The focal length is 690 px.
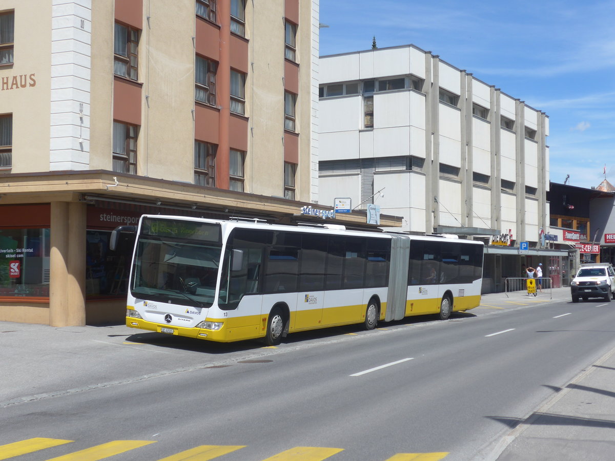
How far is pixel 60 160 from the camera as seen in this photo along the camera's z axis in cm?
1853

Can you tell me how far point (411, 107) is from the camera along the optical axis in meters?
40.5

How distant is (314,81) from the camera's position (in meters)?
30.3

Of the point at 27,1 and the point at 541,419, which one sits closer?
the point at 541,419

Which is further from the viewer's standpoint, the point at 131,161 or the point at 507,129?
the point at 507,129

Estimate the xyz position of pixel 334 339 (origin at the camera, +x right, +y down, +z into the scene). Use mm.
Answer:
(757, 3020, 19062)

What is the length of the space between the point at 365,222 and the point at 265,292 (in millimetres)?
16433

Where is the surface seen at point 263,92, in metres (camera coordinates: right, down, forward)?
(-1.70, -5.35, 26.88)

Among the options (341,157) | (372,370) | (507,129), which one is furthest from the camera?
(507,129)

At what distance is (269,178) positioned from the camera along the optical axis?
2723 centimetres

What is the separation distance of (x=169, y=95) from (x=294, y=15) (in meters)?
9.29

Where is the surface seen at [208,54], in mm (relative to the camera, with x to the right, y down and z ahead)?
(-3408, -6067, 23734)

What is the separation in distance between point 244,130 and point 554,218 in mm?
56919

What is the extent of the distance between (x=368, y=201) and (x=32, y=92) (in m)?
26.1

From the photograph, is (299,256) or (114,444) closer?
(114,444)

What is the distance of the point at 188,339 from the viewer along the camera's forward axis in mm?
17922

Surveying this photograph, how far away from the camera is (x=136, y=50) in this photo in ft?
68.7

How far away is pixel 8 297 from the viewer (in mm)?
20156

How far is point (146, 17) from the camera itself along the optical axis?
21031mm

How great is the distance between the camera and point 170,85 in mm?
22000

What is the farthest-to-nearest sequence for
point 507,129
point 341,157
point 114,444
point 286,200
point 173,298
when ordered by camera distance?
point 507,129 > point 341,157 > point 286,200 > point 173,298 > point 114,444

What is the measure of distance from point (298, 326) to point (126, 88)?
8715 mm

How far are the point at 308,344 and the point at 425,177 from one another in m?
25.9
